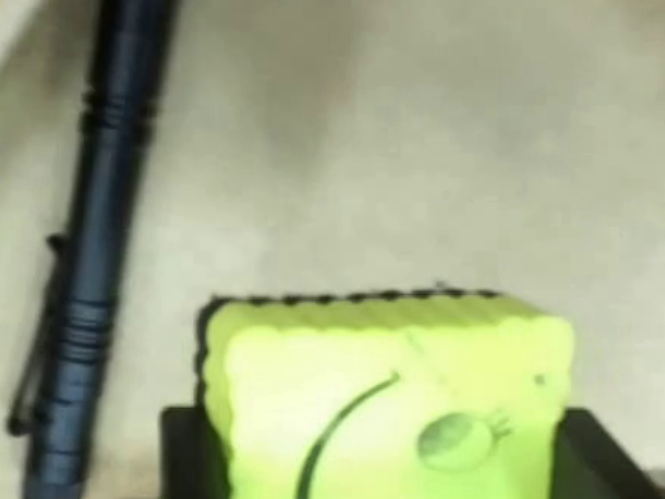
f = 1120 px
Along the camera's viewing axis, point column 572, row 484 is 16cm out.
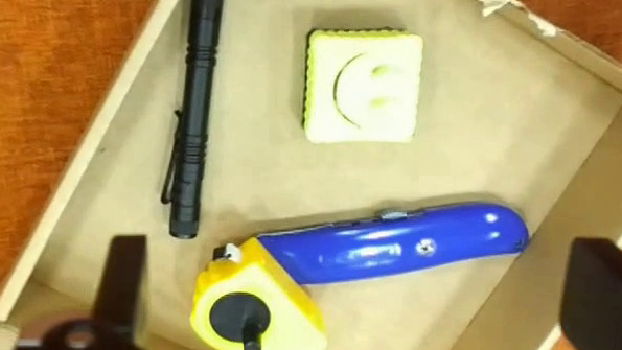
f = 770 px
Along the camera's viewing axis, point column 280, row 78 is 39cm out.
